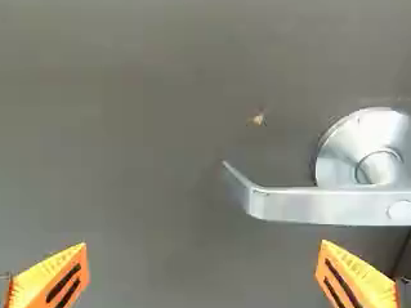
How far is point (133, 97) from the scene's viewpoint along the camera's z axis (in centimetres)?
23.5

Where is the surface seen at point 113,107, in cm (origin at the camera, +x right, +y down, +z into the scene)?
(-7.1, -3.5, 23.8)

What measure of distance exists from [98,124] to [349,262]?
0.197 meters

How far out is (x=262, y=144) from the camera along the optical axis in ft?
0.816

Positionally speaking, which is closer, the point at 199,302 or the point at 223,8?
the point at 223,8

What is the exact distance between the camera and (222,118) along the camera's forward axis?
240 millimetres

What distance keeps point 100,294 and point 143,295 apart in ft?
0.154

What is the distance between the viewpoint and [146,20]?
0.703ft

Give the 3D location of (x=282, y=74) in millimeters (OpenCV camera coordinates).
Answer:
(55, -57, 228)

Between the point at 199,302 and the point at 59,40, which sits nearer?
the point at 59,40

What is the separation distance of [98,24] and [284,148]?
0.164 metres

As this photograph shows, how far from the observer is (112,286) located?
12.41 inches

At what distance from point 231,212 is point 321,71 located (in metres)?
0.135

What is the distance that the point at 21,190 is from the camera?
268 millimetres

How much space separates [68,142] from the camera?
249mm

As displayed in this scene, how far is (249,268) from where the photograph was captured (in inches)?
11.90

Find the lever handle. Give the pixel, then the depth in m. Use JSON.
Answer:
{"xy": [326, 201], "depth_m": 0.193}
